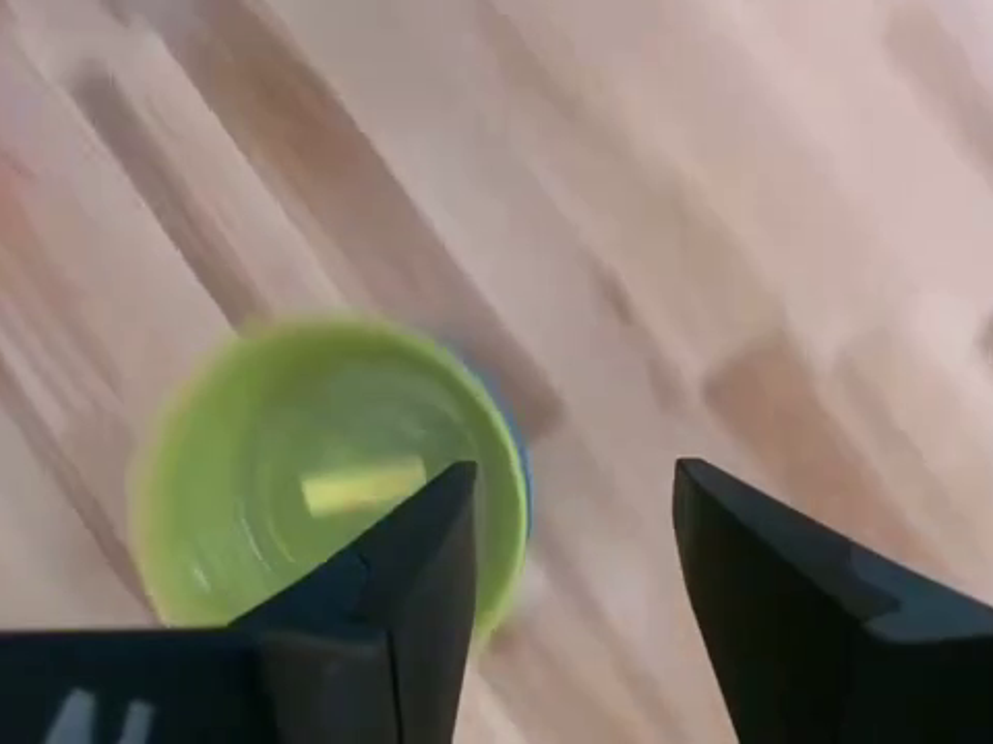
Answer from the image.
the green bowl at [332, 399] lateral displacement	2.9 inches to the left
fingertips to the green bowl at [332, 399] along approach axis	4.5 inches
